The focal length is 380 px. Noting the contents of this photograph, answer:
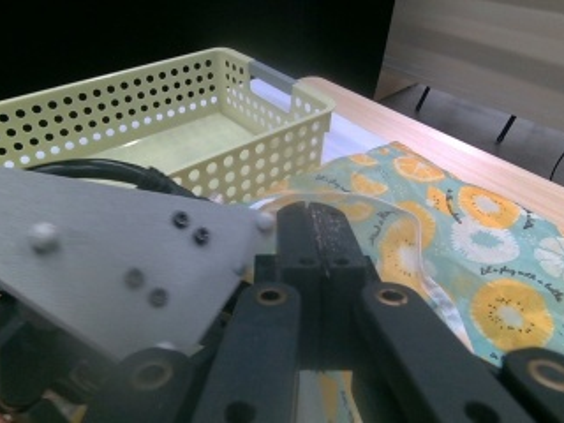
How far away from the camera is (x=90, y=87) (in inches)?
15.45

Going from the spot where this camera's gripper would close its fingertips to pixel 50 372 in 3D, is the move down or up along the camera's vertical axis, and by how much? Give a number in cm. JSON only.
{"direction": "down", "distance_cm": 4.4}

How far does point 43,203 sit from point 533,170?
1793 mm

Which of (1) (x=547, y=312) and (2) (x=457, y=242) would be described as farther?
(2) (x=457, y=242)

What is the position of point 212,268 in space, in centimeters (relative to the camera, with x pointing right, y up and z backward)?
(-2.2, -1.8, -12.3)

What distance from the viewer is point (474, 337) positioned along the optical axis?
0.826ft

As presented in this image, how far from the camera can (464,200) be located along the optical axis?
321 millimetres

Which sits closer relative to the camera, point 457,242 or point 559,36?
point 457,242

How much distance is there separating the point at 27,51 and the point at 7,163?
399mm

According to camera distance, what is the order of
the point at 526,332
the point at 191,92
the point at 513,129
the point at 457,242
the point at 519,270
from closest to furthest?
1. the point at 526,332
2. the point at 519,270
3. the point at 457,242
4. the point at 191,92
5. the point at 513,129

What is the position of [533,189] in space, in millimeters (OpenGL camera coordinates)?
(255, 22, -393)

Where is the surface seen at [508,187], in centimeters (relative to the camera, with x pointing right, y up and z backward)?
(23.1, 2.4, -39.5)

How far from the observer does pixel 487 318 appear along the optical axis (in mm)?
258

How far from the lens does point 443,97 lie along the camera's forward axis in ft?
6.636

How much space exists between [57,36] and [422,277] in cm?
74.2

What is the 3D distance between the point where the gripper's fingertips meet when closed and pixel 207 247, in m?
0.032

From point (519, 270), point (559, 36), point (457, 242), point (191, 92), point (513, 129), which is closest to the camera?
point (519, 270)

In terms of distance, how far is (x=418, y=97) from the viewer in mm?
2049

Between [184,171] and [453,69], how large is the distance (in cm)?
147.2

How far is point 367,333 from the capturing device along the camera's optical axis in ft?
0.220

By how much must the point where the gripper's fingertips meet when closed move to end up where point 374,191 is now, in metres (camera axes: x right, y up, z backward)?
(0.076, 0.024, -0.230)

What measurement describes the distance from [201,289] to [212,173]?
18.6cm

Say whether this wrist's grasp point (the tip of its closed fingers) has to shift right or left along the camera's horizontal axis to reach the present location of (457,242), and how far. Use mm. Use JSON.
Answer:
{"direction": "right", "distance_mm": 128}

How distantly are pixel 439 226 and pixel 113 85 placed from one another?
0.355m

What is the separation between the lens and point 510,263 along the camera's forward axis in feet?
0.907

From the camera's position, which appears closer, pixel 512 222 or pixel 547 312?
pixel 547 312

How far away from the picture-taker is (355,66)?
1.262 m
